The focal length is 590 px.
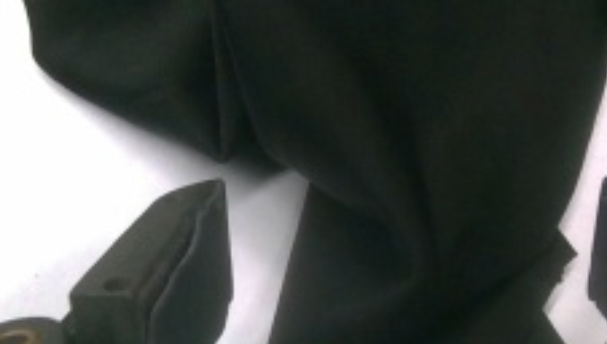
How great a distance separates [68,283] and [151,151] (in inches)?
1.64

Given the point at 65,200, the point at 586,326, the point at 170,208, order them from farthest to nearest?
the point at 65,200 > the point at 586,326 > the point at 170,208

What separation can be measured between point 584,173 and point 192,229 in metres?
0.13

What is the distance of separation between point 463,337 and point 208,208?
69 mm

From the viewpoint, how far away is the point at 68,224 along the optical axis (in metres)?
0.15

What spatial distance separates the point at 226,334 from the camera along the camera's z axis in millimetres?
131

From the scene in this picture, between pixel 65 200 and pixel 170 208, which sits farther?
pixel 65 200

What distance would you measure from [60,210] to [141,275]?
9.4 cm

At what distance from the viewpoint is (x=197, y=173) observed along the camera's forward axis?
163mm

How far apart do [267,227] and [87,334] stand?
0.274 ft

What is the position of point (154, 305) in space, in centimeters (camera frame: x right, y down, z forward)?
(-1.8, 1.6, 7.1)

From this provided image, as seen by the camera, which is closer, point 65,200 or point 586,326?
point 586,326

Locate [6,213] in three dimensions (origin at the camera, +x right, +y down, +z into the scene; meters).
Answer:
(-0.075, 0.011, 0.155)

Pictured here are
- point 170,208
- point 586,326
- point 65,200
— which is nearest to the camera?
point 170,208

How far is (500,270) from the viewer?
0.14 meters

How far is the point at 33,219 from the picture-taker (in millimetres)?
154

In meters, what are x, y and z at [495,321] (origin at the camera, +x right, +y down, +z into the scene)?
(0.045, 0.035, 0.131)

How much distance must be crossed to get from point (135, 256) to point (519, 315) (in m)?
0.09

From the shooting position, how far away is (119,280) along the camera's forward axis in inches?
2.84

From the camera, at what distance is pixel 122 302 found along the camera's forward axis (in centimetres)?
6.8

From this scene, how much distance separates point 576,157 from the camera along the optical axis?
6.70 inches

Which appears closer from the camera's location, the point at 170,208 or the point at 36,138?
the point at 170,208

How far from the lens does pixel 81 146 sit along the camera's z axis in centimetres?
16.7
